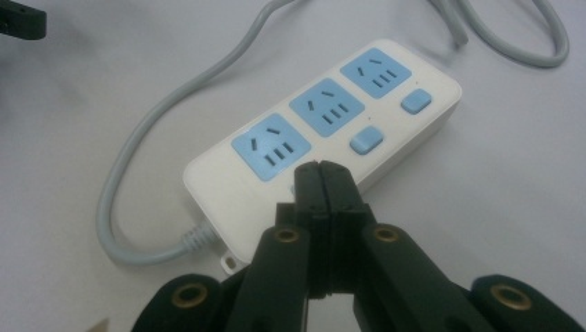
Question: Which has the larger distance to the camera, the point at (386, 165) or the point at (136, 65)?
Answer: point at (136, 65)

Question: Compare the point at (423, 159) with the point at (264, 186): which one is closer to the camera?
Answer: point at (264, 186)

Question: depth of the power strip at (324, 132)
Report lengths in meters. No need to be exact.
Answer: 0.17

Question: Is the point at (281, 158) less than 0.3 m away from where the picture was taken?
Answer: Yep

Question: How far do you reckon the power strip at (324, 132) is from the point at (264, 186)? Report lengths in meters. No need to be exact.
Answer: 0.05

Question: How far does the camera sit from the point at (423, 74)? Report lengths in meters. No need to be exact.
Answer: 0.19

Question: Estimate how far from the lens the point at (50, 219) is. Report lengths in meters. No need to be exact.
Answer: 0.19

Question: I need the actual distance from the point at (423, 159) to the point at (50, 219), not the on-screen one. Report lengths in meters. No need to be exact.
Answer: 0.24

